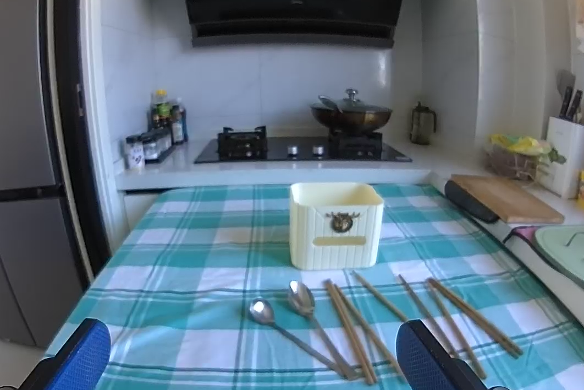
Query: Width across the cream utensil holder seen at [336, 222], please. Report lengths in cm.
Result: about 16.2 centimetres
